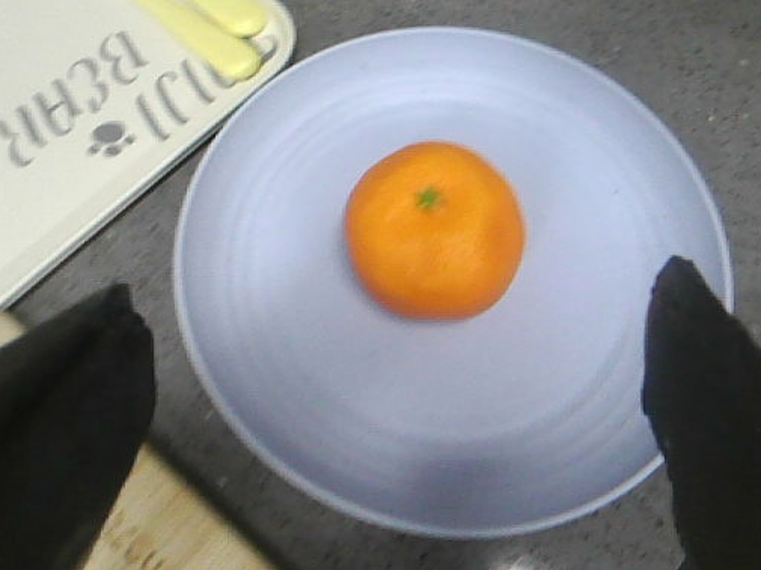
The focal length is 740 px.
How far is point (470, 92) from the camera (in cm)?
36.2
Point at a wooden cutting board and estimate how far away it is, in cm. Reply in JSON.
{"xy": [163, 533], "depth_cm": 26.4}
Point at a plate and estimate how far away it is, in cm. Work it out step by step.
Position in the image: (492, 424)
Edges: (340, 510), (549, 48)
Size in pixels = sqrt((549 - 340)^2 + (510 - 48)^2) = 507 px
Actual size: about 21.8 cm
Depth = focal length * actual size / size in pixels = 740 * 21.8 / 507 = 31.8 cm
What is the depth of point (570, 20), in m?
0.397
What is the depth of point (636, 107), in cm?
33.6
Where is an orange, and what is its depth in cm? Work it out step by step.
Position in the image: (434, 217)
Edges: (345, 229), (523, 229)
Size in pixels = 523 - 345 = 178 px
Actual size: about 6.9 cm
Depth = focal length * actual size / size in pixels = 740 * 6.9 / 178 = 28.7 cm
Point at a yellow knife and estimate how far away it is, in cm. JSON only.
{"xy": [232, 58], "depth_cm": 36.7}
